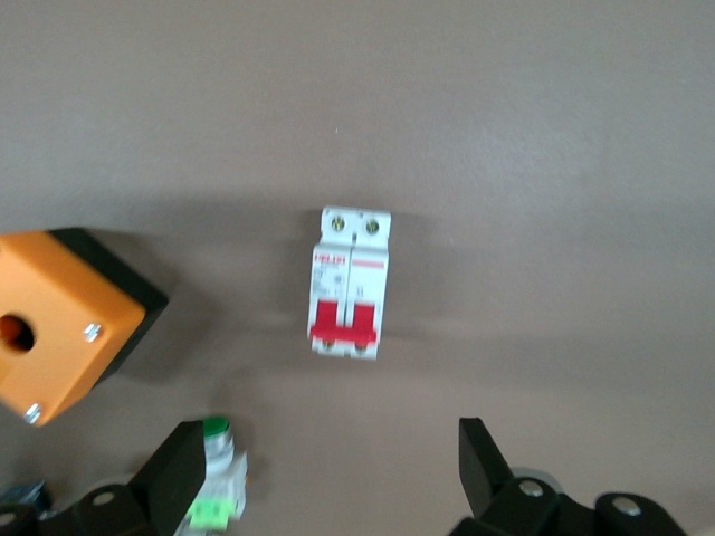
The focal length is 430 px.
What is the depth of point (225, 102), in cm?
25.4
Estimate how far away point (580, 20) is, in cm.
23.7
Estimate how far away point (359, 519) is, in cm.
30.1
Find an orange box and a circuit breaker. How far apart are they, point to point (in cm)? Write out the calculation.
Orange box: pixel (62, 318), depth: about 21.3 cm
Circuit breaker: pixel (352, 283), depth: about 20.5 cm
Gap in the image plane: about 14.6 cm
Depth gap = 21.3 - 20.5 = 0.8 cm
Distance = sqrt(gap in the image plane^2 + depth gap^2) = sqrt(14.6^2 + 0.8^2) = 14.6 cm
